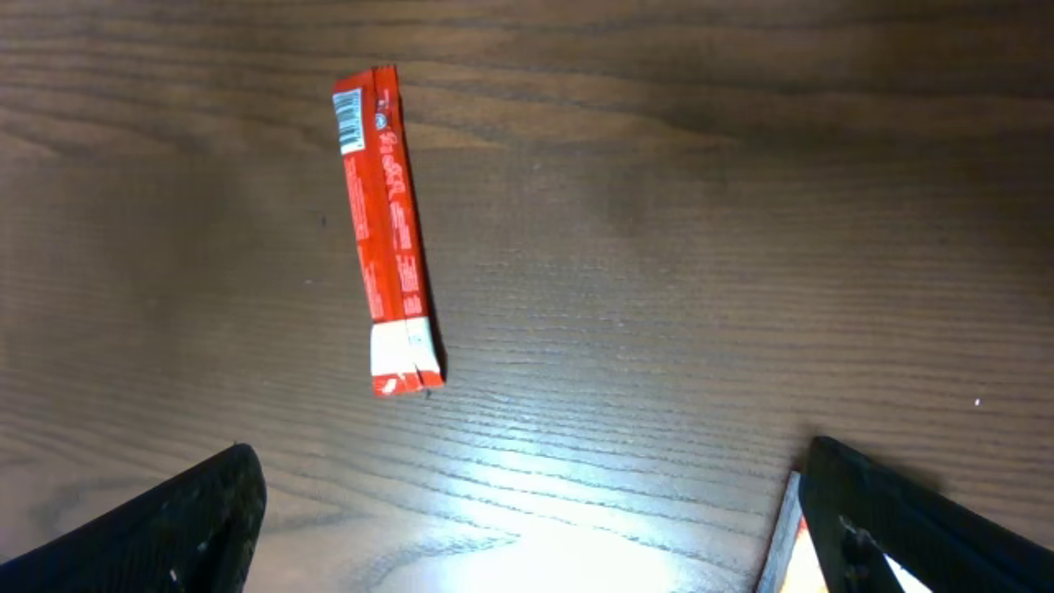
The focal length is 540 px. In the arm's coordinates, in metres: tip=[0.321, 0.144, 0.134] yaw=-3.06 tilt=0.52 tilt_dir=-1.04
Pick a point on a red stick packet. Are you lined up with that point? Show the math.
Red stick packet: at (404, 363)
Spot straight below the gripper: (603, 385)
Offset right in the image ≈ -0.093 m
Offset up in the image ≈ 0.008 m
Image right, in the arm's axes = (cos(yaw), sin(yaw)) = (cos(-3.06), sin(-3.06)) = (-0.997, -0.082)
Image up, in the arm's axes = (-sin(yaw), cos(yaw)) = (0.082, -0.997)
Move = offset right * image right + offset up * image up = -0.093 * (-0.997, -0.082) + 0.008 * (0.082, -0.997) = (0.093, 0.000) m
Target = tip + move = (0.321, 0.144) + (0.093, 0.000) = (0.414, 0.144) m
Distance to move = sqrt(0.093^2 + 0.000^2) = 0.093 m
Lined up (within 0.02 m)? 0.093 >= 0.02, so no
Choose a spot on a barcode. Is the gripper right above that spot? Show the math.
Barcode: at (346, 99)
Spot straight below the gripper: (603, 385)
Offset right in the image ≈ -0.123 m
Offset up in the image ≈ 0.136 m
Image right, in the arm's axes = (cos(yaw), sin(yaw)) = (cos(-3.06), sin(-3.06)) = (-0.997, -0.082)
Image up, in the arm's axes = (-sin(yaw), cos(yaw)) = (0.082, -0.997)
Move = offset right * image right + offset up * image up = -0.123 * (-0.997, -0.082) + 0.136 * (0.082, -0.997) = (0.134, -0.126) m
Target = tip + move = (0.321, 0.144) + (0.134, -0.126) = (0.455, 0.018) m
Distance to move = sqrt(0.134^2 + (-0.126)^2) = 0.184 m
Lined up (within 0.02 m)? 0.184 >= 0.02, so no
